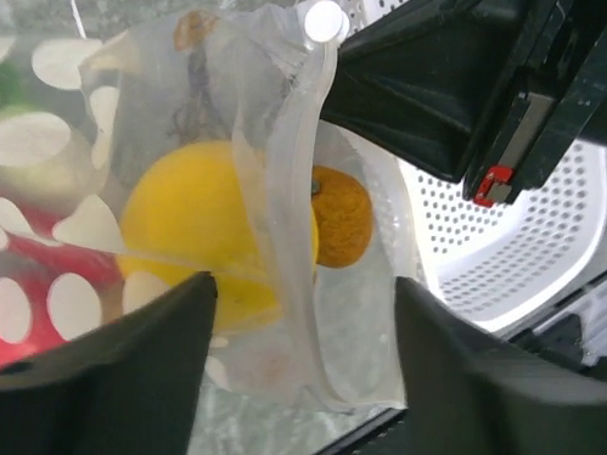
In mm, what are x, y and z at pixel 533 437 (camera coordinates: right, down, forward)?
(24, 22, 48)

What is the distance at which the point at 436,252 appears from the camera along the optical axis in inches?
18.00

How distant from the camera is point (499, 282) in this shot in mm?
437

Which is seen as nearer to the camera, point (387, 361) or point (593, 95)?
point (593, 95)

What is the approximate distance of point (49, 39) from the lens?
29.3 centimetres

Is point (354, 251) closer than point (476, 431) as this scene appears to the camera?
No

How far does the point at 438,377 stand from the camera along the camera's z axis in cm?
8.8

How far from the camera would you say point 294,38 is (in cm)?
18.6

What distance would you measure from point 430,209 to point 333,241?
0.23m

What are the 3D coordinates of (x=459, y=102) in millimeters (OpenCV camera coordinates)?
(56, -45, 169)

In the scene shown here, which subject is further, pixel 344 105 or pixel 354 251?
pixel 354 251

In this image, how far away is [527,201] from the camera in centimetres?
49.9

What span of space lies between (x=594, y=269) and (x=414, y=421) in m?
0.62

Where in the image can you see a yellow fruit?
(196, 231)

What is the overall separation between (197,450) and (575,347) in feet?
1.59

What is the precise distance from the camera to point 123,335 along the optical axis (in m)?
0.09

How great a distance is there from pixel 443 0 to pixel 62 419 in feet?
0.50

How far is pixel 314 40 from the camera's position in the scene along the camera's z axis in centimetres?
17.9
